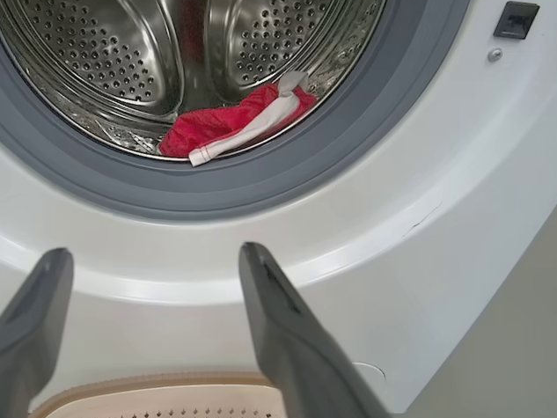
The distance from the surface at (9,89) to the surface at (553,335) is 0.794 m.
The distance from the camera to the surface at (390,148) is 0.329 m.
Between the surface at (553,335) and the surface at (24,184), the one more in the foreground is the surface at (24,184).
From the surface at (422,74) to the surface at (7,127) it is 0.269 m.
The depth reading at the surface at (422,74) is 0.295 m.
